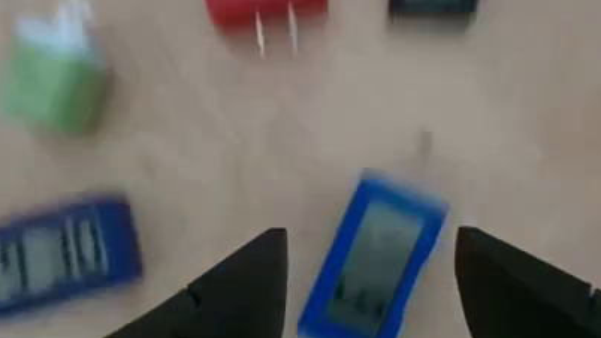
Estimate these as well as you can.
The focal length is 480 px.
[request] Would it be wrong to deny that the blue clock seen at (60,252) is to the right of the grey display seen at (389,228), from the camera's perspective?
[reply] No
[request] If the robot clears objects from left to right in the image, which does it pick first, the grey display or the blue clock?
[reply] The blue clock
